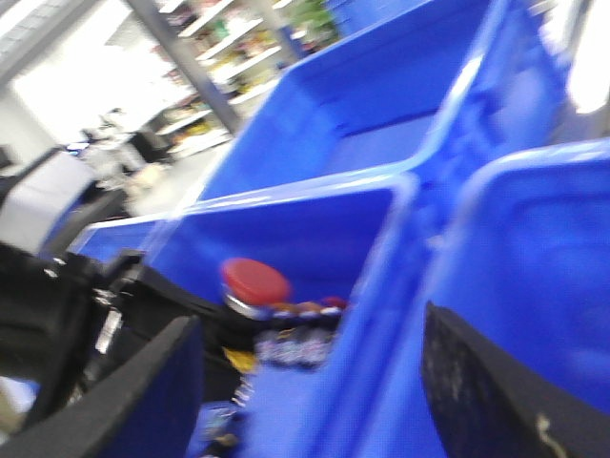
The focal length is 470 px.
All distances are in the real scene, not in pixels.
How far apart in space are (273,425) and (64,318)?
307mm

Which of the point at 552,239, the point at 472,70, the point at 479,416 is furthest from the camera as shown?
the point at 472,70

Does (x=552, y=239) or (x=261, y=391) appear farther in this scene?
(x=261, y=391)

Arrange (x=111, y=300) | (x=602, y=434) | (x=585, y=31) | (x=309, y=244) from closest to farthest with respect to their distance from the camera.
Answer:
(x=602, y=434) → (x=111, y=300) → (x=309, y=244) → (x=585, y=31)

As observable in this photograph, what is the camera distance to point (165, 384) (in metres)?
0.090

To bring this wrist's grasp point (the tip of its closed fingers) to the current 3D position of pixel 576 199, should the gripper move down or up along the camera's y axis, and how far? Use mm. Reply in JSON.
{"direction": "up", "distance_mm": 43}

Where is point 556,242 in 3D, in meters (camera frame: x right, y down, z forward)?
(0.176, 0.017, 0.329)

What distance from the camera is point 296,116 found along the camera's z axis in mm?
815

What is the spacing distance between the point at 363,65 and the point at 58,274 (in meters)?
0.561

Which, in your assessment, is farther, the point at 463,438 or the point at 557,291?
the point at 557,291

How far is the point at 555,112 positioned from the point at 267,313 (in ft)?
1.417

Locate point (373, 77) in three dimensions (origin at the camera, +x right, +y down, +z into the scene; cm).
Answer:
(10.9, -21.5, 72.0)

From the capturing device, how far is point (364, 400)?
29.4cm

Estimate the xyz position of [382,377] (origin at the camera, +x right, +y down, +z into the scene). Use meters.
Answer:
(0.052, 0.102, 0.301)

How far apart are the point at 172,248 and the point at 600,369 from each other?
1.692ft

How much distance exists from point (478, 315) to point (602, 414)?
231mm

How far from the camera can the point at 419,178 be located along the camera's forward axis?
36.8 cm

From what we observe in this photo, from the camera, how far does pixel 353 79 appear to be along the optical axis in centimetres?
74.4

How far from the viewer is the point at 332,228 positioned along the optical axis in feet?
1.549

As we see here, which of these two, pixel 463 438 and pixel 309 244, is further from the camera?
pixel 309 244

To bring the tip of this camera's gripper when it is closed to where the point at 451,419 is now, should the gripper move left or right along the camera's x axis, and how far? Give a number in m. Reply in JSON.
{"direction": "right", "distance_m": 0.028}

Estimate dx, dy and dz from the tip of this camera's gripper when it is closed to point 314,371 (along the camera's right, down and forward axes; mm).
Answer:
(10, 134, 394)

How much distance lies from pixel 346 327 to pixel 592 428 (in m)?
0.245

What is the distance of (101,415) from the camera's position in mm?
73

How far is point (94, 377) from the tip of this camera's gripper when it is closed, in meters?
0.176

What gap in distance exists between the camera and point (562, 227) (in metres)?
0.316

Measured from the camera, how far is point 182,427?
0.100 m
